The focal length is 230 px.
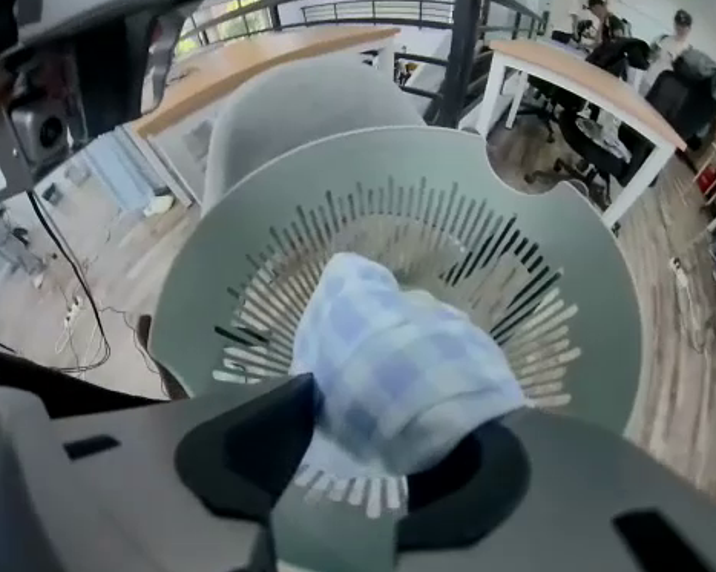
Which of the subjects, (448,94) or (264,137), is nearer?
(264,137)

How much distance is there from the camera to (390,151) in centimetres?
21.0

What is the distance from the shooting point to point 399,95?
0.275m

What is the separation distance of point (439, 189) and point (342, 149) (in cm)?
11.9

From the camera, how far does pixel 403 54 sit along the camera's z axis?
0.802 m

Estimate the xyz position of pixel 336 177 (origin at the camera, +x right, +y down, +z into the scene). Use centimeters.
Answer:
(-2.3, -11.4, 22.5)

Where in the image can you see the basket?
(583,292)

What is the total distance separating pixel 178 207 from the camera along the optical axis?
1229 mm

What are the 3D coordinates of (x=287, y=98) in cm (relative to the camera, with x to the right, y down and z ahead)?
(-9.3, -24.1, 23.8)

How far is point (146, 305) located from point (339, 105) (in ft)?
4.388

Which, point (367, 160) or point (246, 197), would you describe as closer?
point (246, 197)

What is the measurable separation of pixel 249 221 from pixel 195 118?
42.0cm

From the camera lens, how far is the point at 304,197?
0.743ft

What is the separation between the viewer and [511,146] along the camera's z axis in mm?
1399

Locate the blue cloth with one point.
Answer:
(391,353)

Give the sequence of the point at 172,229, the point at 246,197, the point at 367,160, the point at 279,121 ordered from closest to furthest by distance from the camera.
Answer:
the point at 246,197 < the point at 367,160 < the point at 279,121 < the point at 172,229

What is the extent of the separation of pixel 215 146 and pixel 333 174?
0.165m

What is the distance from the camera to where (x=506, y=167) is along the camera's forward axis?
4.221ft

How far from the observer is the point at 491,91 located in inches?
26.24
